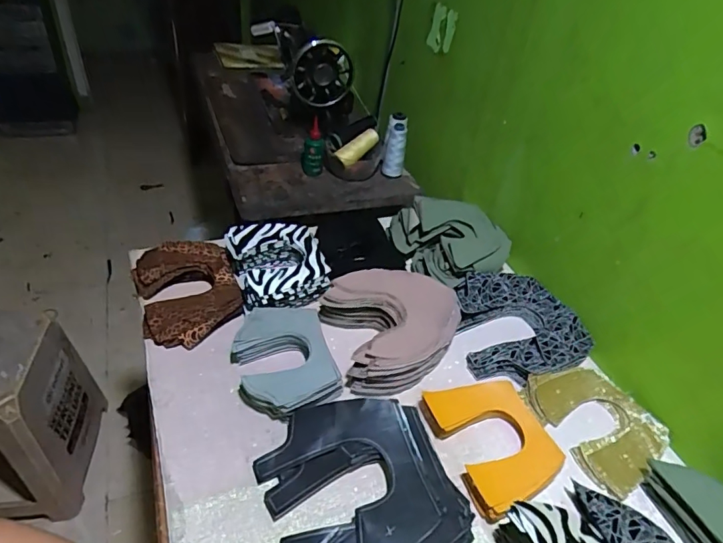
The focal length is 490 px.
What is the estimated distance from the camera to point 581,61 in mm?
660

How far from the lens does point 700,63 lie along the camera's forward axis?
51.3cm

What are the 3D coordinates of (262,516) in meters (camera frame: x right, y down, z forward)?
(-0.104, 0.256, 0.508)

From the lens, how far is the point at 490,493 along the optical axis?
1.741ft

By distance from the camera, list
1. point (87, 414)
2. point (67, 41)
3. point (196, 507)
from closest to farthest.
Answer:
point (196, 507), point (87, 414), point (67, 41)

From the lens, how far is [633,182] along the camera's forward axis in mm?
610

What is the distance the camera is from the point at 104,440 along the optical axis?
1241mm

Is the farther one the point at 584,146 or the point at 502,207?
the point at 502,207

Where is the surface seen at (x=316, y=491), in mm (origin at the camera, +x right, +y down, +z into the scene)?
(-49, 238, 528)

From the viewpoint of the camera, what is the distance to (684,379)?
607 millimetres

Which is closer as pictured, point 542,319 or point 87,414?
point 542,319

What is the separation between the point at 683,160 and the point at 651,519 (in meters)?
0.41

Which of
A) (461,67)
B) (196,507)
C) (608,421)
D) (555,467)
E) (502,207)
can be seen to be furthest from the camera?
(461,67)

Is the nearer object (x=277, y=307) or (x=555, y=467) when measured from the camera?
(x=555, y=467)

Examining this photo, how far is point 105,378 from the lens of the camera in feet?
4.60

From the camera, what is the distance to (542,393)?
0.64 meters

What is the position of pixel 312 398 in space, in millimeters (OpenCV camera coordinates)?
(-60, 154, 590)

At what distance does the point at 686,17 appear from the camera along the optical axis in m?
0.52

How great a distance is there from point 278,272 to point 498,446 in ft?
1.24

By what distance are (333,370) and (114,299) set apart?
1268 mm

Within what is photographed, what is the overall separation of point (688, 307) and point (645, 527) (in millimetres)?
258

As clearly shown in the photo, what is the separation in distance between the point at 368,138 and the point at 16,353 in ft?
2.79

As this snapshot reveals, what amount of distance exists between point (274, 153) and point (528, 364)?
26.87 inches
